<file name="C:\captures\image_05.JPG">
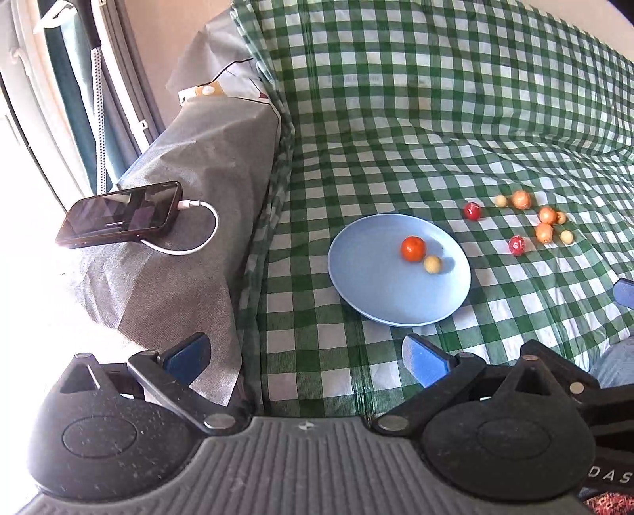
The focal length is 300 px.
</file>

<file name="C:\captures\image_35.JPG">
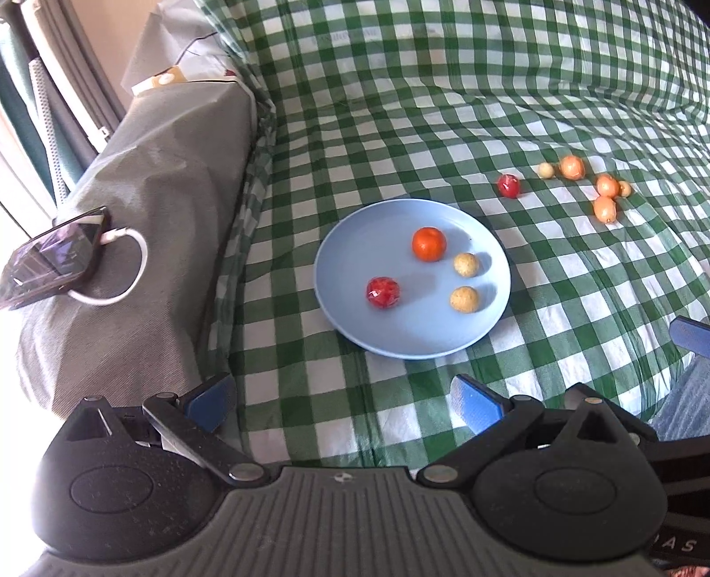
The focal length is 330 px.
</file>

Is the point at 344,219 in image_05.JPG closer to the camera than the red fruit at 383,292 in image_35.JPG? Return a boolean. false
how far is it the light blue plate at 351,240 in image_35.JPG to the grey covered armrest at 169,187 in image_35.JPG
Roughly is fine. 20 cm
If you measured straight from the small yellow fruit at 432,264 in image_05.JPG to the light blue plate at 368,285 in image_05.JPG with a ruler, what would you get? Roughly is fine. 9 cm
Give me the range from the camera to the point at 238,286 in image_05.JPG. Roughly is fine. 37 cm
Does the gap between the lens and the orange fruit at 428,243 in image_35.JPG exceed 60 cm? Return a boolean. false
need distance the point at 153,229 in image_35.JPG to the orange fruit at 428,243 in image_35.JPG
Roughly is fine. 27 cm
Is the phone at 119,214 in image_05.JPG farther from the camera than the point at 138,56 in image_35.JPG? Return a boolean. false
